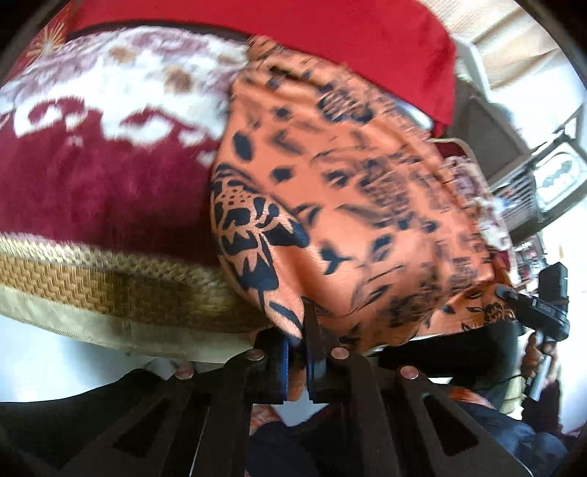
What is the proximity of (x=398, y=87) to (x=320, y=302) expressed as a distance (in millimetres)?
676

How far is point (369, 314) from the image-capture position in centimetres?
15.1

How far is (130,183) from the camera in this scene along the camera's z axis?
0.343ft

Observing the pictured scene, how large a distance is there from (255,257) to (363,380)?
61 mm

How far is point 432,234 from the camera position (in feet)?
0.617

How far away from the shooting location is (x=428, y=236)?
183 mm

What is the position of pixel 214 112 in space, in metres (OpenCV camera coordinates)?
(-0.065, -0.116, 0.155)

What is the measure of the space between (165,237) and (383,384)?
12.5 cm

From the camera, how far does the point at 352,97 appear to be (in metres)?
0.187

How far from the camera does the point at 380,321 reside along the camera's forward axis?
159 millimetres

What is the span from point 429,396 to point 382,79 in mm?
678

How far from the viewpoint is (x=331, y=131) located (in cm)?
18.3

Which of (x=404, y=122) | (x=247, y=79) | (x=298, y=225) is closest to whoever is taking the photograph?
(x=298, y=225)

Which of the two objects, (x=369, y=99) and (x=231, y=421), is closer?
(x=231, y=421)

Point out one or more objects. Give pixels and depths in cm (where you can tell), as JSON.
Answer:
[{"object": "bright red cloth", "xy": [330, 44]}, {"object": "orange garment", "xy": [330, 206], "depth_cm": 13.8}]

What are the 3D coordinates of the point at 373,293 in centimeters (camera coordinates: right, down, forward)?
(5.5, 2.9, 14.6)

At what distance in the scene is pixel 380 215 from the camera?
0.158 meters

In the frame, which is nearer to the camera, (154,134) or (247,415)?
(247,415)
